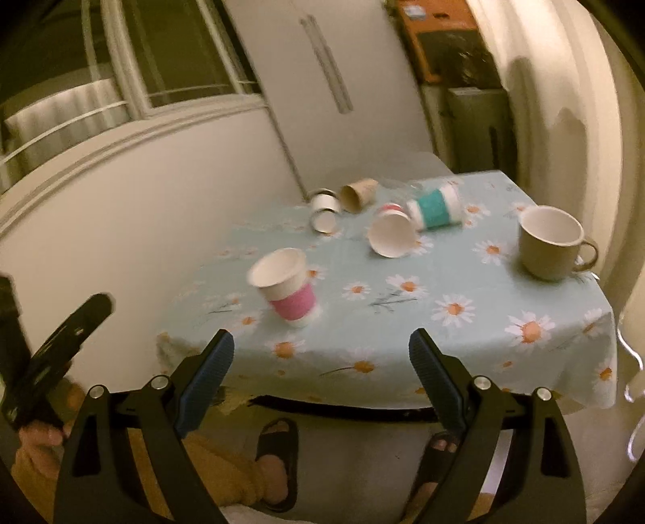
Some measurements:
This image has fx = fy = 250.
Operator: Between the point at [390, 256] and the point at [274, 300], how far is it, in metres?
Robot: 0.196 metres
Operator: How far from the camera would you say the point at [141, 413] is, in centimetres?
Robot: 5.2 centimetres
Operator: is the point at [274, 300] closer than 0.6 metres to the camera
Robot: yes
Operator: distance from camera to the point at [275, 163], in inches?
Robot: 61.8 inches
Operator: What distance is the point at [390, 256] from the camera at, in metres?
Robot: 0.381 metres
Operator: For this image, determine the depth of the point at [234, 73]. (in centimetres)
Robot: 116.1 centimetres
